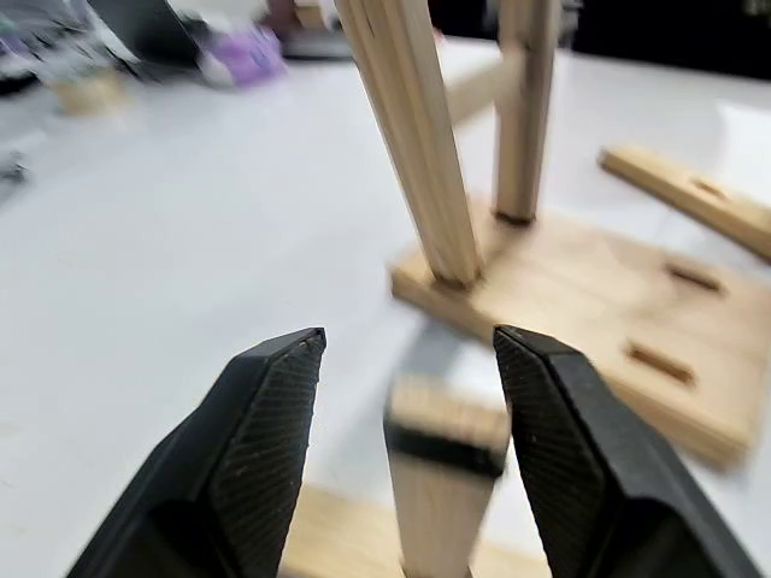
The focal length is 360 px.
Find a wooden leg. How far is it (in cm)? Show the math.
Location: (448, 442)
Endpoints: (391, 473), (489, 499)
Size in the image = sqrt((489 - 391)^2 + (499 - 473)^2) = 101 px
Physical size: about 2.2 cm
Depth = focal length * physical size / size in the image = 360 * 2.2 / 101 = 7.8 cm
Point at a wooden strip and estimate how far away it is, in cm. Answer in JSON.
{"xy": [742, 219], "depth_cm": 29.3}
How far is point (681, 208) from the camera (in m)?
0.336
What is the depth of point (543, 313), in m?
0.240
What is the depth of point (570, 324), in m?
0.233
